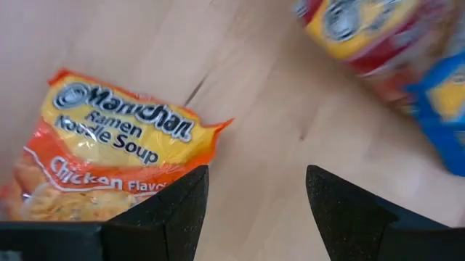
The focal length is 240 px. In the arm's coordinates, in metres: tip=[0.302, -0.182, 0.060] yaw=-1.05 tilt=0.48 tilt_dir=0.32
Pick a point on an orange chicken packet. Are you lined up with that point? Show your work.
Orange chicken packet: pixel (109, 159)
Spot straight below the gripper: (240, 169)
Gap right in the image ~ -0.078 m
Gap up in the image ~ 0.007 m
Image right, in the arm's axes = (cos(yaw), sin(yaw)) = (cos(-1.05), sin(-1.05)) = (0.498, -0.867)
Image up, in the arm's axes = (-sin(yaw), cos(yaw)) = (0.867, 0.498)
Move = gap right * image right + gap up * image up = -0.078 * (0.498, -0.867) + 0.007 * (0.867, 0.498) = (-0.033, 0.071) m
New position = tip + move = (0.302, -0.182) + (-0.033, 0.071) = (0.269, -0.111) m
Length of the move = sqrt((-0.033)**2 + 0.071**2) = 0.078 m
Lined up (within 0.02 m)? 0.078 >= 0.02, so no
